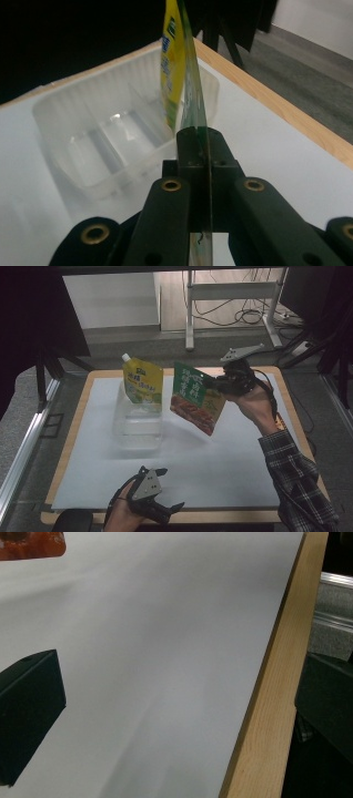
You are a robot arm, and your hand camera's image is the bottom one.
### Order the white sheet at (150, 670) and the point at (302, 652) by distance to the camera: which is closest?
The white sheet at (150, 670)

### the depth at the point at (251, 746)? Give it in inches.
Approximately 6.1 inches

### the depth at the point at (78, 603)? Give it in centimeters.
Approximately 22.5 centimeters

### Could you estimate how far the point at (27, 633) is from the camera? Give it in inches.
Approximately 7.8 inches

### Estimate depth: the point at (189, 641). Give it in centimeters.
Approximately 19.7 centimeters

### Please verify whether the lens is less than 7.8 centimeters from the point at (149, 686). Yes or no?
No

